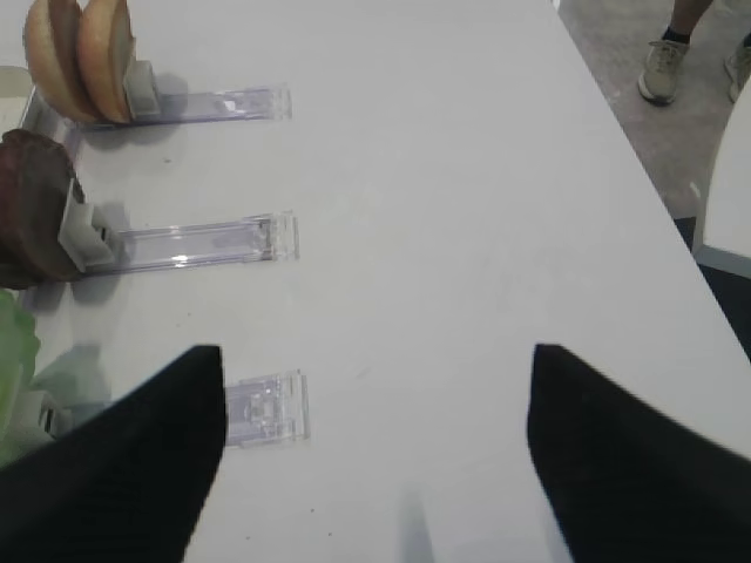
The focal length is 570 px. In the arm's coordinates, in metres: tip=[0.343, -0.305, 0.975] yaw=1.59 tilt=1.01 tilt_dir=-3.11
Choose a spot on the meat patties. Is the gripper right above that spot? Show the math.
Meat patties: pixel (35, 223)
Where the gripper would land: (377, 549)
Gap right in the picture ≈ -0.172 m
Gap up in the picture ≈ 0.135 m
Picture right, in the arm's axes = (cos(yaw), sin(yaw)) = (cos(1.59), sin(1.59)) = (-0.019, 1.000)
Picture up, in the arm's axes = (-sin(yaw), cos(yaw)) = (-1.000, -0.019)
Move = gap right * picture right + gap up * picture up = -0.172 * (-0.019, 1.000) + 0.135 * (-1.000, -0.019) = (-0.132, -0.175) m
Goal = tip + move = (0.343, -0.305) + (-0.132, -0.175) = (0.211, -0.480) m
Distance to move = sqrt((-0.132)^2 + (-0.175)^2) = 0.219 m
Lined up (within 0.02 m)? 0.219 >= 0.02, so no
